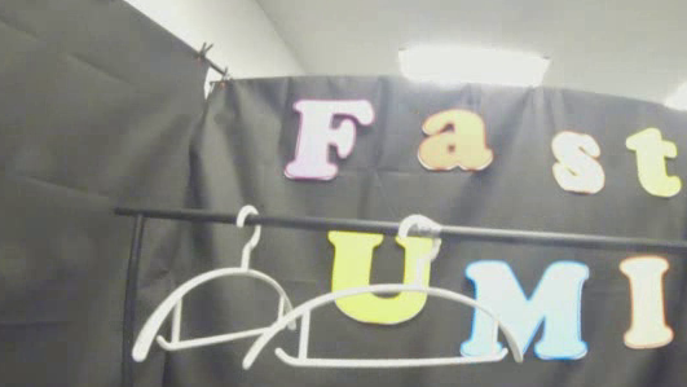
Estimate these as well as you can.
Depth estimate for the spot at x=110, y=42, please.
3.7 feet
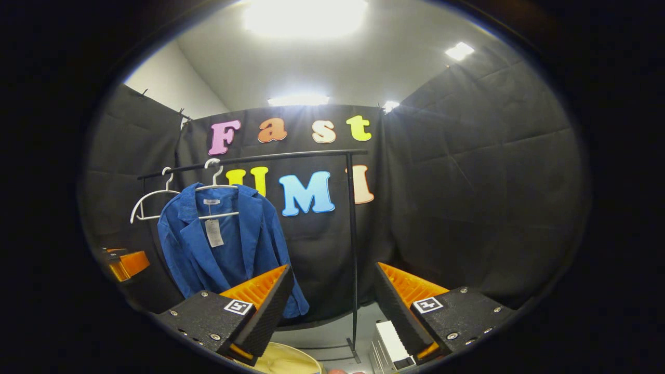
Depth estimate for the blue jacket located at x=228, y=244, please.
1.4 feet
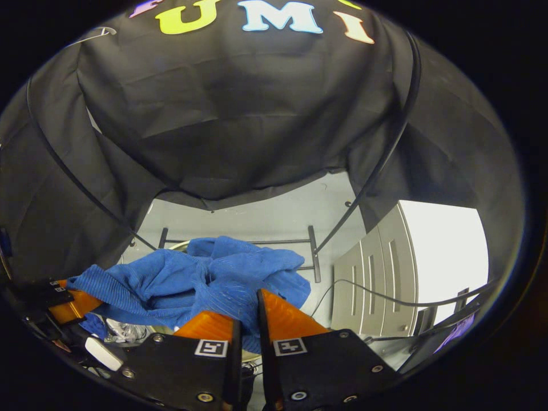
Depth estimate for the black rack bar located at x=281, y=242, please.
3.1 feet
